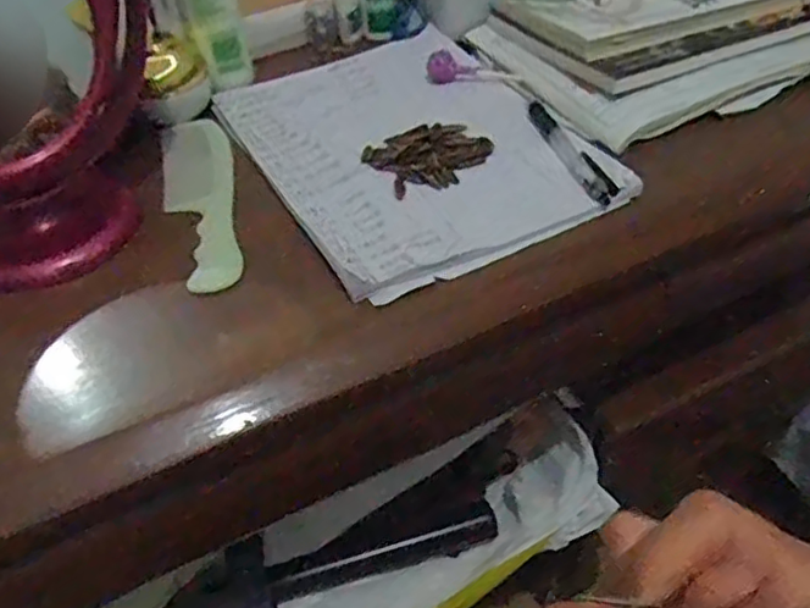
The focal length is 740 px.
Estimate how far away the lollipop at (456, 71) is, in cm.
58.8
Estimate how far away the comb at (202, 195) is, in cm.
52.2
